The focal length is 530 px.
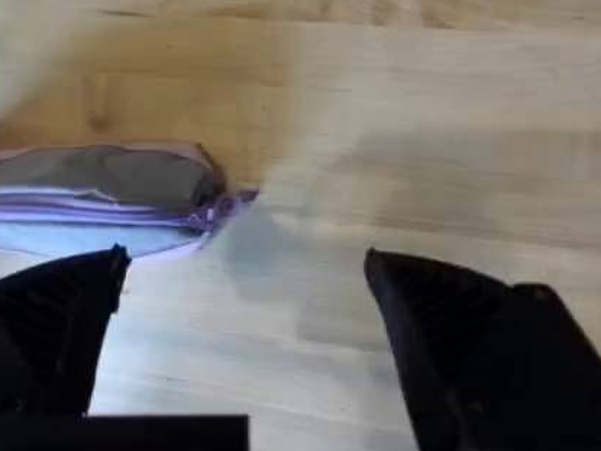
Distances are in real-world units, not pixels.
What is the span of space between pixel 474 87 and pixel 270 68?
0.14 m

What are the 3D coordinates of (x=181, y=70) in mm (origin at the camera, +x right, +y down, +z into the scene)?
(-88, -115, 387)

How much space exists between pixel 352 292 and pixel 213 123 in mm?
159

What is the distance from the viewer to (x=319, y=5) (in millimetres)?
377

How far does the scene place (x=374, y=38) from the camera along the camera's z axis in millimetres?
376

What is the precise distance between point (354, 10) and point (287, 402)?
0.938 ft

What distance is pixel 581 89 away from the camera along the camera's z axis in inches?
14.52

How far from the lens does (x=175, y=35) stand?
15.17 inches

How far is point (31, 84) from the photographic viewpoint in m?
0.40

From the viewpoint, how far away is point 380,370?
0.39m

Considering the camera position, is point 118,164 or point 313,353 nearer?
point 118,164

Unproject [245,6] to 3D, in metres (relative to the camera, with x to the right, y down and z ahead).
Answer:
(-0.040, -0.158, 0.381)

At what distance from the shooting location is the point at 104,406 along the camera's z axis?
16.03 inches

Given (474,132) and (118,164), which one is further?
(474,132)

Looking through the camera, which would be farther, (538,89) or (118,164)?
(538,89)

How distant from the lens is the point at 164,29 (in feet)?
1.27

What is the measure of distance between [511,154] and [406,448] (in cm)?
21.9

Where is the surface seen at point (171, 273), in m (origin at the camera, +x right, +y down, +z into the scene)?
(-0.098, 0.036, 0.395)

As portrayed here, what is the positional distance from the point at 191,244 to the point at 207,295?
0.06 m

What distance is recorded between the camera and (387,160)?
14.95 inches

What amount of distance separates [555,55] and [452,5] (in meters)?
0.07
